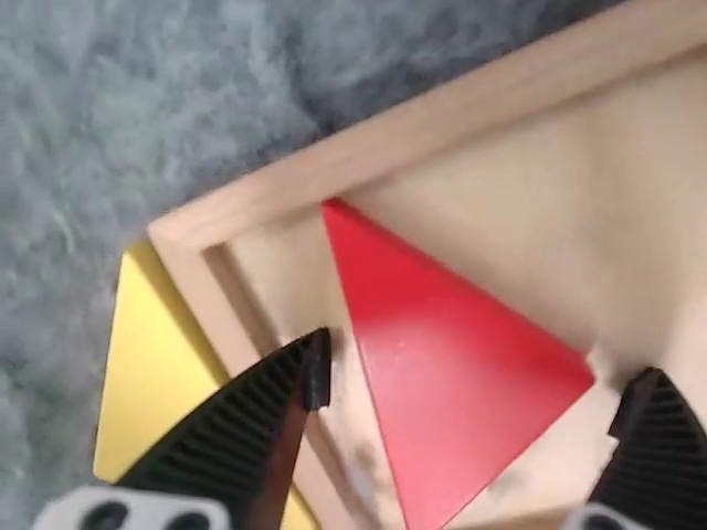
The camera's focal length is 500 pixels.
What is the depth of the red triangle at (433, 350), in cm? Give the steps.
Actual span ≈ 3.9 cm
Endpoints: (365, 369), (533, 324)
Apparent span = √((533 - 365)² + (369 - 324)²) = 174 px
Depth = focal length × actual span / apparent span = 500 × 3.9 / 174 = 11.2 cm
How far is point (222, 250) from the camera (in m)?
0.114
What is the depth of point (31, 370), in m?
0.134
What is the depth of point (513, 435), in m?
0.116
